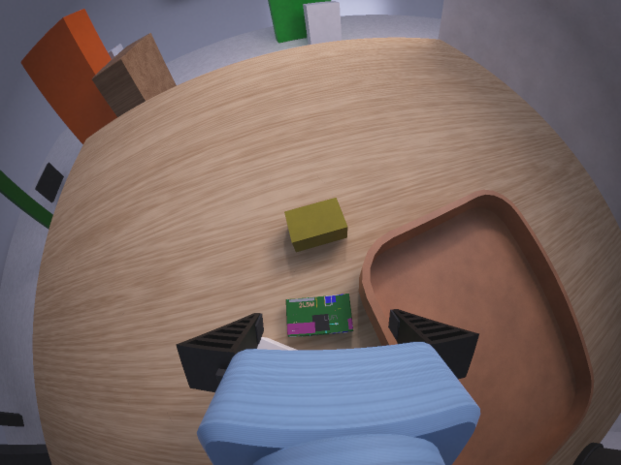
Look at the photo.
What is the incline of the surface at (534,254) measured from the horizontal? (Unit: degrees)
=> 90
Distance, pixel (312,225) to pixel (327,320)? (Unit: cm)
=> 10.0
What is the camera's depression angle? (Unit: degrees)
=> 62
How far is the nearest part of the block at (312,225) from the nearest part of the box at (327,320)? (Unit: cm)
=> 5.6
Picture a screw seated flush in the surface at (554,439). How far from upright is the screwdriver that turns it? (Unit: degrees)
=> 89
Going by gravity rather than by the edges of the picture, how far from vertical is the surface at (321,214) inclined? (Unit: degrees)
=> 90
